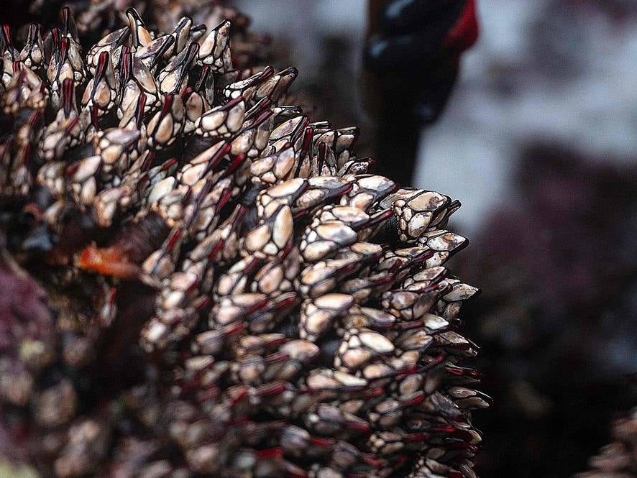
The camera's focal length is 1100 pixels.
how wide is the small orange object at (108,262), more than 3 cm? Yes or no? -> no
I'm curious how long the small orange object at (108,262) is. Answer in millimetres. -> approximately 36 mm
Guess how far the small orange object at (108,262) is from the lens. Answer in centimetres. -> approximately 62.5 cm
